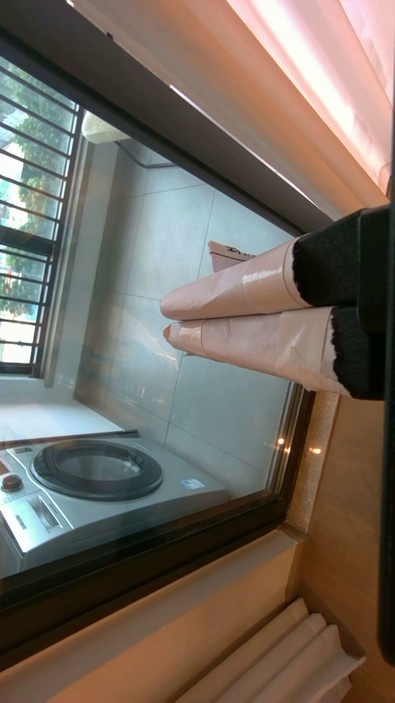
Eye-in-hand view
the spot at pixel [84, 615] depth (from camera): 69.2 centimetres
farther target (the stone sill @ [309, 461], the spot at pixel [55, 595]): The stone sill @ [309, 461]
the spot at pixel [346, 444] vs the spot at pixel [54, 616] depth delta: 54.1 centimetres
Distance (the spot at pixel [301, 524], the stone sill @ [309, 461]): 23.0 centimetres
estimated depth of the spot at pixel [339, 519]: 118.0 centimetres
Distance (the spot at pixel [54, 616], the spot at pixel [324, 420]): 95.2 centimetres
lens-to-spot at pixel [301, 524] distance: 126.0 centimetres
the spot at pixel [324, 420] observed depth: 123.8 centimetres
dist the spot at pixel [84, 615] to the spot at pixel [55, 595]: 9.6 centimetres
